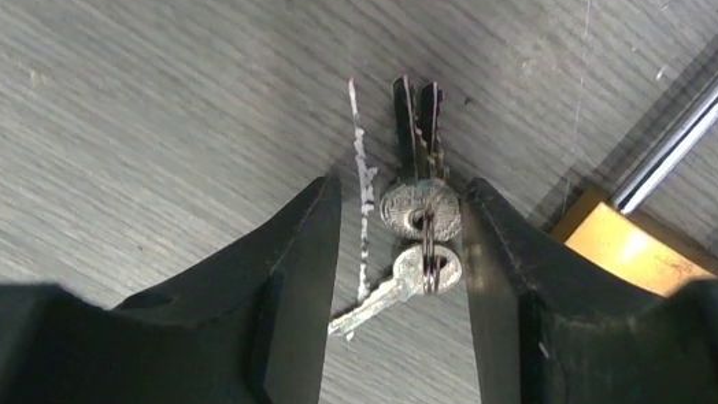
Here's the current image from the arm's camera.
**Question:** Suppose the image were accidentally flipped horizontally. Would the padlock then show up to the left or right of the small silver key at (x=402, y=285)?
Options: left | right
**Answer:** left

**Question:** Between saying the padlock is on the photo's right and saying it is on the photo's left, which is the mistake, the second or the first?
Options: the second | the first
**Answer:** the second

